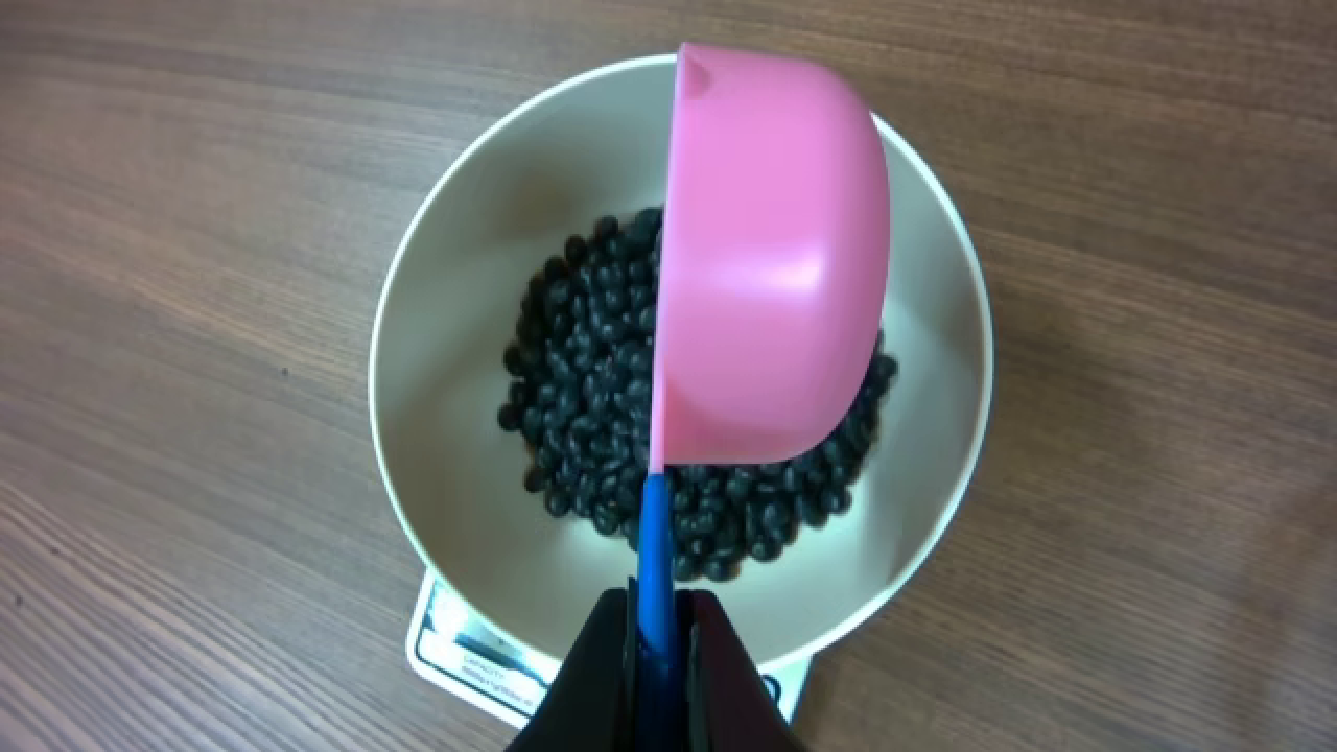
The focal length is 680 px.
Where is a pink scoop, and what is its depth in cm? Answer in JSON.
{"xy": [778, 207], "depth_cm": 10.0}
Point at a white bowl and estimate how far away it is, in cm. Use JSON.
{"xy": [565, 166], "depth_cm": 22.2}
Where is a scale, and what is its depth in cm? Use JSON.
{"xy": [485, 669], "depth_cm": 26.6}
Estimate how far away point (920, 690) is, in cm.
24.1
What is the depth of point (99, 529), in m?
0.35
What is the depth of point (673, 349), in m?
0.10
